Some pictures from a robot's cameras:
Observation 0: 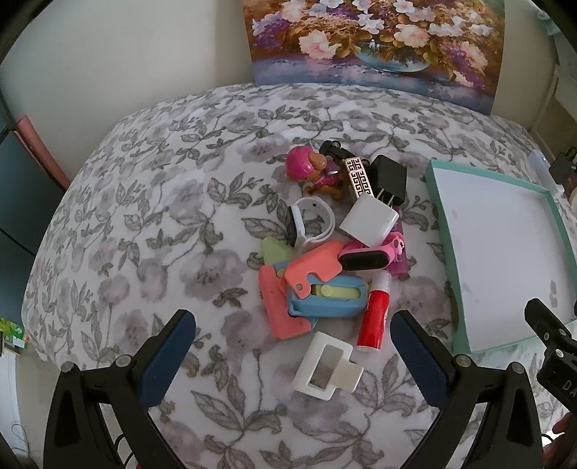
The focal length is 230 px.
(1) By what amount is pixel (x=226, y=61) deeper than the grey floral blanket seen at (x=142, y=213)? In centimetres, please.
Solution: 17.1
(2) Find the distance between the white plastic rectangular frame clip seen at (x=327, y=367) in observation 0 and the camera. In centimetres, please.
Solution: 16.4
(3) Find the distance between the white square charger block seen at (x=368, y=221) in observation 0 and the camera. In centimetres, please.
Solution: 19.2
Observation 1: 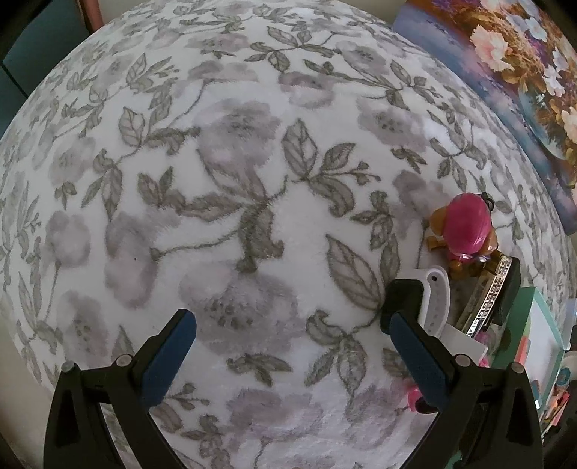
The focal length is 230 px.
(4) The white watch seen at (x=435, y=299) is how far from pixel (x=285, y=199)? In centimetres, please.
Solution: 12.8
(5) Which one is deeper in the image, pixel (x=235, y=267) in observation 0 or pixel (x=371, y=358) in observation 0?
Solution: pixel (x=235, y=267) in observation 0
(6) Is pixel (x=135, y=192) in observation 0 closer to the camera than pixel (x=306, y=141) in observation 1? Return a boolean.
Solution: False
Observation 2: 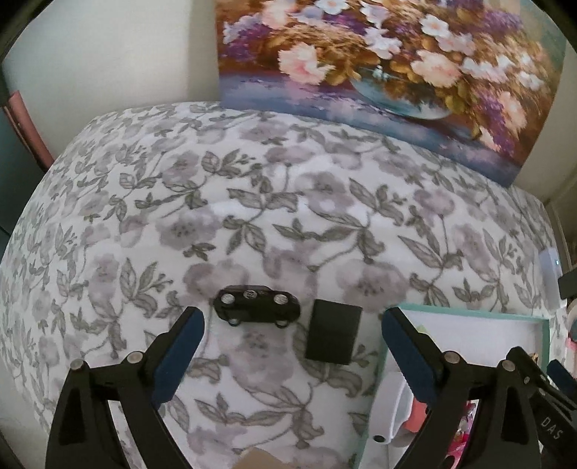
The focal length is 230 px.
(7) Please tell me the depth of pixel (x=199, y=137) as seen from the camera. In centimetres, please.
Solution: 32.8
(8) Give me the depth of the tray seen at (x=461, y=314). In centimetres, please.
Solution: 17.1
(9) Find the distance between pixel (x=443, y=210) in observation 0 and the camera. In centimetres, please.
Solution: 19.9
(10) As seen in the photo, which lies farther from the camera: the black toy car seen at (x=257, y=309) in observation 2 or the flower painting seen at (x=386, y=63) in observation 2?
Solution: flower painting
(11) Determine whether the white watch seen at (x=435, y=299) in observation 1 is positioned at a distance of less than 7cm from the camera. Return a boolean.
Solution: False
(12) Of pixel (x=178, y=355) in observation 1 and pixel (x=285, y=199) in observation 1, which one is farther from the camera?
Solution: pixel (x=285, y=199) in observation 1
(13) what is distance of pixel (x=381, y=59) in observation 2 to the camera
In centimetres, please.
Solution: 24.0
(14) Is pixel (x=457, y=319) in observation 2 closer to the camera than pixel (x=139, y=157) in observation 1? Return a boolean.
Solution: False
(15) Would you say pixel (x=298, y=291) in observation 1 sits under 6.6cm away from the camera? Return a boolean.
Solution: False
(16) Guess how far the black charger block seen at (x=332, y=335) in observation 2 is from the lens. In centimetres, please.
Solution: 16.6
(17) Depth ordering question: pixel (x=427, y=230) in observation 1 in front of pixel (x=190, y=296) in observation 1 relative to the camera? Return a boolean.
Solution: False
